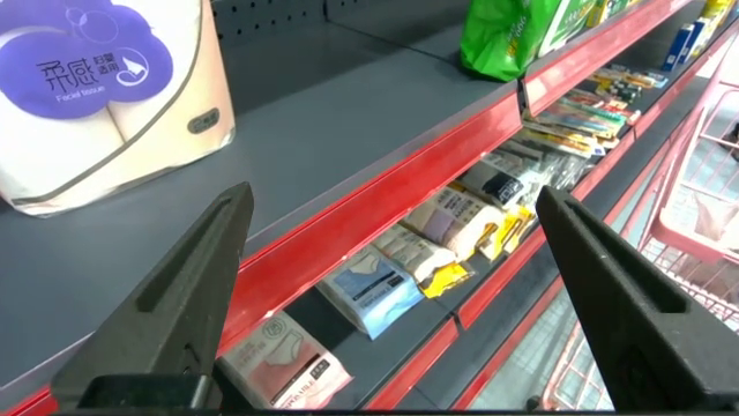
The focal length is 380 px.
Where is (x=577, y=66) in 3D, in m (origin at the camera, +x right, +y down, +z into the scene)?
(0.242, -0.172, 0.436)

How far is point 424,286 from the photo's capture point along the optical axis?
67.2 centimetres

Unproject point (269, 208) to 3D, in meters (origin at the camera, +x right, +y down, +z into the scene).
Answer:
(-0.063, -0.004, 0.242)

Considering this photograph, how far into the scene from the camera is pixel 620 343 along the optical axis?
91 mm

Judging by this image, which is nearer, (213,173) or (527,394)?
(213,173)

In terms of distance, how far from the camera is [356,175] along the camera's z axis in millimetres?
264

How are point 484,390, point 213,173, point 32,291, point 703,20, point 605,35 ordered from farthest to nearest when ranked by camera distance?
point 703,20 > point 484,390 > point 605,35 > point 213,173 > point 32,291

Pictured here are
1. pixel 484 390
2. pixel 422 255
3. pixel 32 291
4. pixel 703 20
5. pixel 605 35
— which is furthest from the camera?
pixel 703 20

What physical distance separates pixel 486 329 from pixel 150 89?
3.248 ft

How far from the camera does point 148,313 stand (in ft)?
0.258

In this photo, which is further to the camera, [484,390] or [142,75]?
[484,390]

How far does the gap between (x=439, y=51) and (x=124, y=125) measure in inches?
13.18

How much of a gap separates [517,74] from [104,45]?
1.092 ft

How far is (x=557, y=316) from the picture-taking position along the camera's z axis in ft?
3.880

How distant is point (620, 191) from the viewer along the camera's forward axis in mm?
1233

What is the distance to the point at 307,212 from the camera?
0.242m

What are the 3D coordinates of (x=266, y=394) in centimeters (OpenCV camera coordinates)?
(-14.2, 24.9, 52.9)

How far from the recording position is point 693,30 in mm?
1273

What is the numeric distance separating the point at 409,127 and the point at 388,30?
25.3cm

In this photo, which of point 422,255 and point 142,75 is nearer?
point 142,75

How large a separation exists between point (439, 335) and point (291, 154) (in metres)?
0.470

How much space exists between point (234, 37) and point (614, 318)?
0.502 metres

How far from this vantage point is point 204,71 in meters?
0.253
